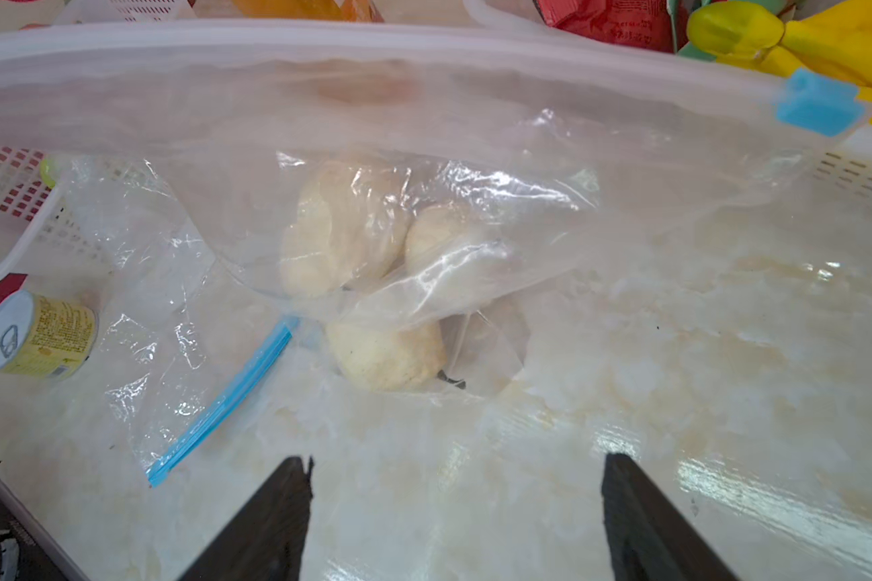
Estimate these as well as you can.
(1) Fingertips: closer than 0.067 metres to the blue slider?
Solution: no
